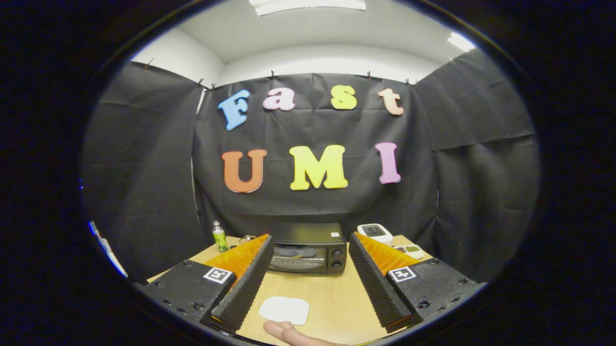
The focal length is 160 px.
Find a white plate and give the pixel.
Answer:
(284, 310)

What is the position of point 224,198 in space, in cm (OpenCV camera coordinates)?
(-57.3, 14.2, 91.4)

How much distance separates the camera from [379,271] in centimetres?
7.4

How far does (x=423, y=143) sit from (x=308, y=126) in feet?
2.866

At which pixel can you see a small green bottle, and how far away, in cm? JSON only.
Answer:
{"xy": [219, 236], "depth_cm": 62.2}

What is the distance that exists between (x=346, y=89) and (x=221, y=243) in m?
1.423

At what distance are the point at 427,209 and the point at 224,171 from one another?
1.473 metres

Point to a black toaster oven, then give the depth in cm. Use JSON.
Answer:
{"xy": [308, 249], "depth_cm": 48.4}

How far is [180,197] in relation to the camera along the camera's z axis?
750 millimetres

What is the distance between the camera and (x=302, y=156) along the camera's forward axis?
0.972m

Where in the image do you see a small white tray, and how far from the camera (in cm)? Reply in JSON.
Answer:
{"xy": [410, 250], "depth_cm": 55.6}

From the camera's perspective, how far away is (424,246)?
2.948 ft

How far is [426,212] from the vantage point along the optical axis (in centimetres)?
90.8

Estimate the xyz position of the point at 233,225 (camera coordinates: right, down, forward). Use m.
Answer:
(-0.512, 0.347, 0.898)

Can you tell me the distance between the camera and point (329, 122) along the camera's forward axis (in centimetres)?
99.9

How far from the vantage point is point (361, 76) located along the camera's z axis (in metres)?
1.017

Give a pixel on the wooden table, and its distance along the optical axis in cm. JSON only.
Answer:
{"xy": [332, 292], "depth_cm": 38.8}

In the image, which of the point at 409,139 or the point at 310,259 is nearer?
the point at 310,259

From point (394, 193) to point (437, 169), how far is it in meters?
0.450

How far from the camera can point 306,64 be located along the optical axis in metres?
1.051

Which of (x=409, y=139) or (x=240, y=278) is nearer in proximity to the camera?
(x=240, y=278)

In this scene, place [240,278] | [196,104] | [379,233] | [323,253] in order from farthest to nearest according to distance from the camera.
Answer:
[196,104] > [379,233] > [323,253] > [240,278]
